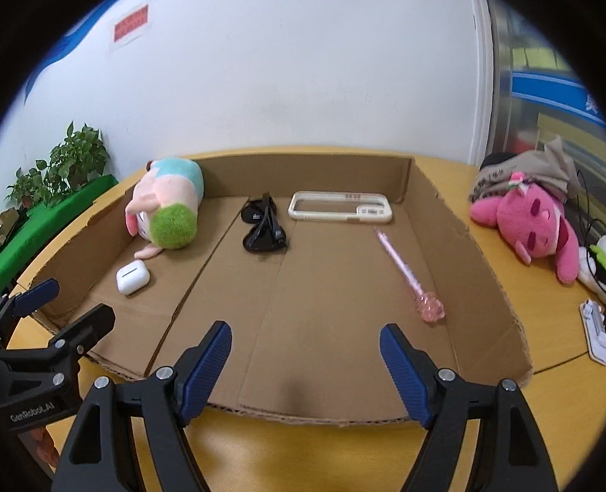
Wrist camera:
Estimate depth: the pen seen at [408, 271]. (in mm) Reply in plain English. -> The camera is separated from the pen seen at [408, 271] by 228 millimeters.
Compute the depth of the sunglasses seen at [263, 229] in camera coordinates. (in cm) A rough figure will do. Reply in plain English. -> The range from the camera to the sunglasses seen at [263, 229] is 29 centimeters.
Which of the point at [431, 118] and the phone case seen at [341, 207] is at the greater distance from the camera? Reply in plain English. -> Ranking the point at [431, 118] and the phone case seen at [341, 207] by depth, the farther comes out as the point at [431, 118].
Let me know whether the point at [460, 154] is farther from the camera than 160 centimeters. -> no
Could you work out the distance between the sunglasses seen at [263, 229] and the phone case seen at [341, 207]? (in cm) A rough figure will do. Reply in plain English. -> Between the sunglasses seen at [263, 229] and the phone case seen at [341, 207], the distance is 13 centimeters.
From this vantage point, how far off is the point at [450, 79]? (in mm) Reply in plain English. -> The z-distance from the camera to the point at [450, 79] is 566 millimeters.
